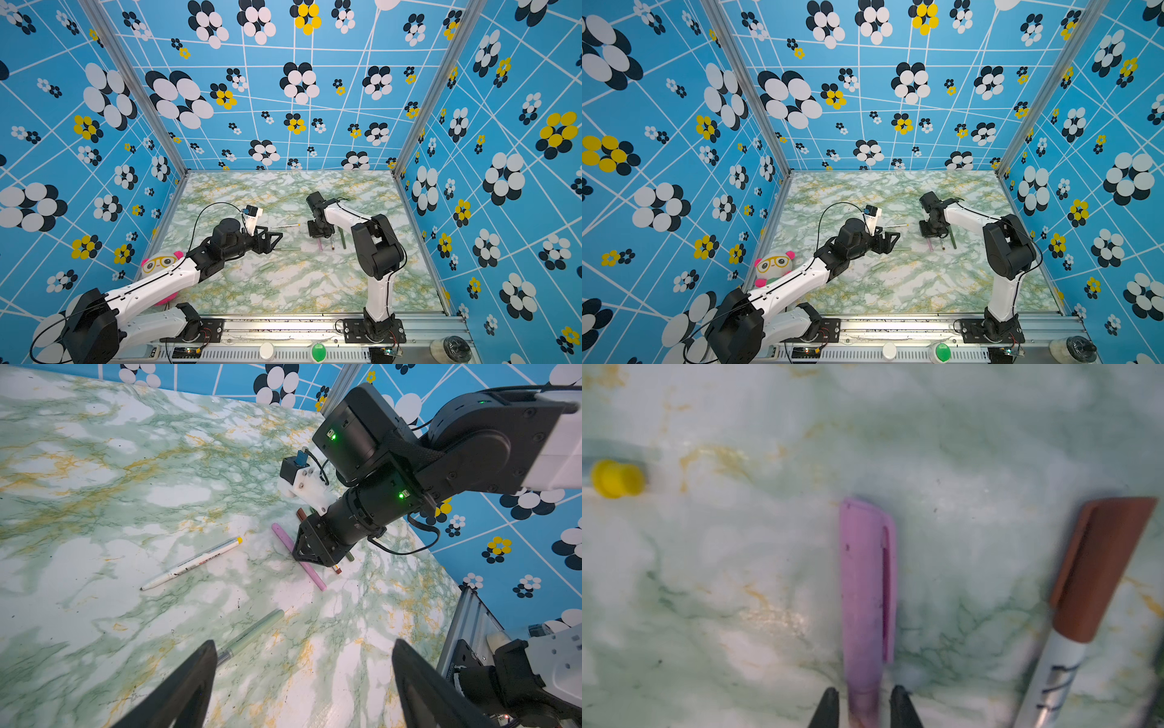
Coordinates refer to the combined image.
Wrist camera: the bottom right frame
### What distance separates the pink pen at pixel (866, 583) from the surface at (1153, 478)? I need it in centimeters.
8.8

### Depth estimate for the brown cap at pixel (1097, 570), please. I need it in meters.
0.082

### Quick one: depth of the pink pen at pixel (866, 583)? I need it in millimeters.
80

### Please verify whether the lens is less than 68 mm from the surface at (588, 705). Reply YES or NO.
NO.

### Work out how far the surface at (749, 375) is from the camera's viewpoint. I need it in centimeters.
7.4

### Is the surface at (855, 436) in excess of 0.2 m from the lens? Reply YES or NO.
NO.

